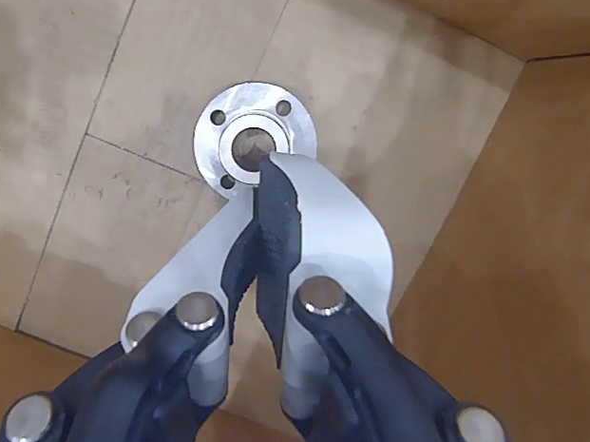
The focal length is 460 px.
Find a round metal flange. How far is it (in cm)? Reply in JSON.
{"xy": [220, 135], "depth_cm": 20.3}
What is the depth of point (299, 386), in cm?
9.2
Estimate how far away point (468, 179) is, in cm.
21.5
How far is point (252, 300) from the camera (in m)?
0.23
